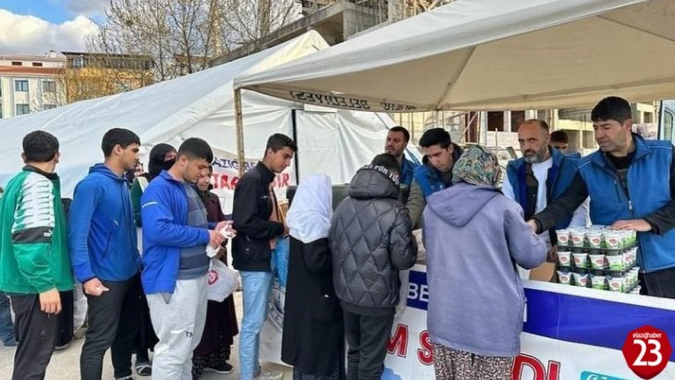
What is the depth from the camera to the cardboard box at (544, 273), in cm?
252.5
